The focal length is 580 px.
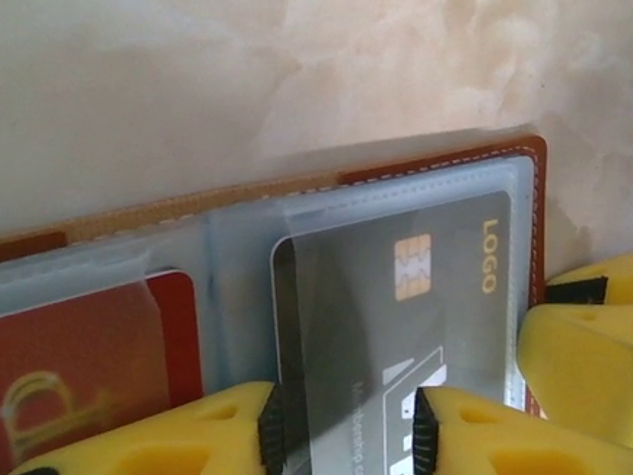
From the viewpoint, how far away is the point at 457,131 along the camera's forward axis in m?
0.114

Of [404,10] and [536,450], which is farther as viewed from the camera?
[404,10]

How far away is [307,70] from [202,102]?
1.9cm

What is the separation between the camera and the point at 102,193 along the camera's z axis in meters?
0.080

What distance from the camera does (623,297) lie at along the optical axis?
0.435ft

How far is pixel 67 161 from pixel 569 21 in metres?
0.111

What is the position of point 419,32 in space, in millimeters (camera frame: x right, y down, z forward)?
(19, -38, 103)

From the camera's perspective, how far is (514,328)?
0.125 m

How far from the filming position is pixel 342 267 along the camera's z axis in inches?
3.76

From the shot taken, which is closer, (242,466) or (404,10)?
(242,466)

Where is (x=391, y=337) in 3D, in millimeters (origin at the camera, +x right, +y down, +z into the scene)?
(14, 18, 104)

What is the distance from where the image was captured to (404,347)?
0.107 meters

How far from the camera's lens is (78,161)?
0.253 feet

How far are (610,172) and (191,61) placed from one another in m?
0.119

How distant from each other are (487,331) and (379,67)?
0.194ft

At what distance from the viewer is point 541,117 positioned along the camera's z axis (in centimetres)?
12.8

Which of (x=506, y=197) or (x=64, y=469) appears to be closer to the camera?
(x=64, y=469)

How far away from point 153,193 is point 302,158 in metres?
0.025

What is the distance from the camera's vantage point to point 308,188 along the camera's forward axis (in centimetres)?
9.8

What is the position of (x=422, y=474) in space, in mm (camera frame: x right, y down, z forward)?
(16, 36, 89)

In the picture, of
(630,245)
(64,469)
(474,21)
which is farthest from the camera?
(630,245)

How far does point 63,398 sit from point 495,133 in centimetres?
9.4

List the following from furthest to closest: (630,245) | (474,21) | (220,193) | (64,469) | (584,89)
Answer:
(630,245) → (584,89) → (474,21) → (220,193) → (64,469)
